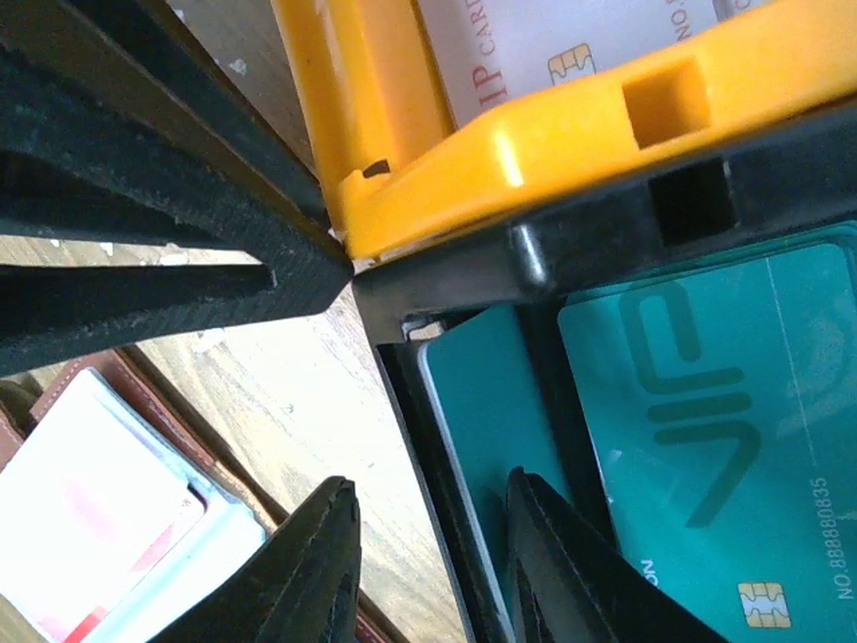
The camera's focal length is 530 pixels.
Wiping the photo from its left edge toward its right edge, which gets reached sooner, the pale VIP credit card at pixel (501, 50) or the teal credit card at pixel (715, 374)? Answer: the pale VIP credit card
If the photo were flipped horizontally, which side would the teal credit card at pixel (715, 374) be on, right or left? Answer: left
